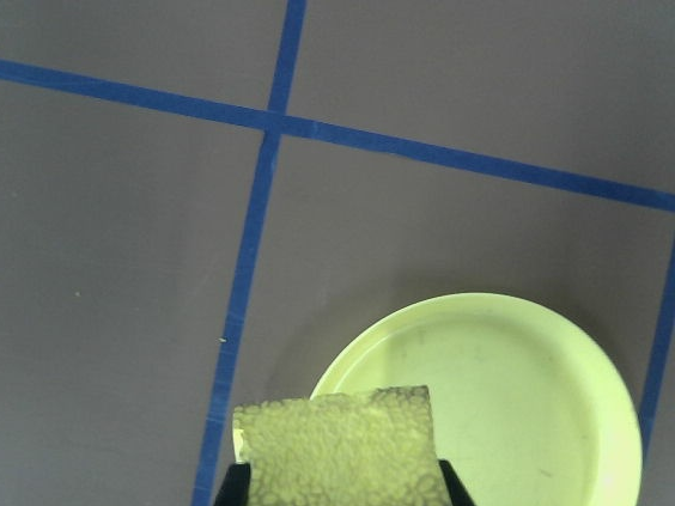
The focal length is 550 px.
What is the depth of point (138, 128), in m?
0.290
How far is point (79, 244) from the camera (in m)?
0.291
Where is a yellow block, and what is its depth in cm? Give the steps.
Pixel: (339, 471)
Edges: (246, 488), (444, 479)
Size in the image = sqrt((444 - 246)^2 + (488 - 479)^2) = 198 px
Actual size ≈ 5.0 cm
Depth = focal length * actual size / size in the image = 550 * 5.0 / 198 = 13.9 cm
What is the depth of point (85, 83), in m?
0.288
